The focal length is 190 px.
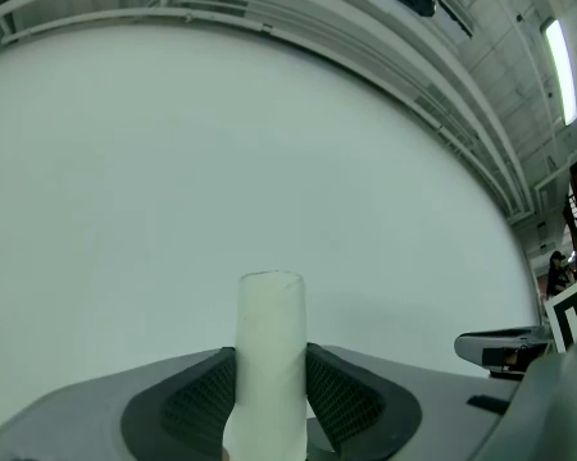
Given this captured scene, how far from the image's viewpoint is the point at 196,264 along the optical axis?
0.216 metres

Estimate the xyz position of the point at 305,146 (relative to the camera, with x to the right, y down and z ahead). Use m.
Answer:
(0.041, -0.187, 0.421)

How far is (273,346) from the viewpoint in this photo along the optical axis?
95mm

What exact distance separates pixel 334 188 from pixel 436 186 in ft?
2.054

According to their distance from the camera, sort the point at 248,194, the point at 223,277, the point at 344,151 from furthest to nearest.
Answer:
the point at 344,151 > the point at 248,194 > the point at 223,277

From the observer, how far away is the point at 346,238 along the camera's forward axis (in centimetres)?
33.5

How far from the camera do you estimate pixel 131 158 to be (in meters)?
0.243

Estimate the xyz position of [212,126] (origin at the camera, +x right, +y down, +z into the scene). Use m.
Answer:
(-0.144, -0.211, 0.343)

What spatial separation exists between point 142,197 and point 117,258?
9.2 centimetres

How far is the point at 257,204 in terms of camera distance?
29.4 cm

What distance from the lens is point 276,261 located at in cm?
26.1

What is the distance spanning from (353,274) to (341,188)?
0.181 meters

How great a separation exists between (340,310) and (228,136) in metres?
0.361

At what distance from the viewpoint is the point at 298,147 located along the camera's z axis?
0.407 m

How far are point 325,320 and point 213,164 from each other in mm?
296

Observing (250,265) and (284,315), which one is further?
(250,265)

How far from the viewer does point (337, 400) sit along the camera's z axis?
71 millimetres

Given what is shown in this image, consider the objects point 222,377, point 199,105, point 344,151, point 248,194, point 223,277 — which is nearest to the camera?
point 222,377

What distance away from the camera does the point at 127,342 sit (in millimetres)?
143

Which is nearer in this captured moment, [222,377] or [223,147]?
[222,377]

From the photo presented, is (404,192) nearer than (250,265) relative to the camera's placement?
No

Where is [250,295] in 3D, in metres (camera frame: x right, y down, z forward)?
(-0.021, 0.037, 0.104)

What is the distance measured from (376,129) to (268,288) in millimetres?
807
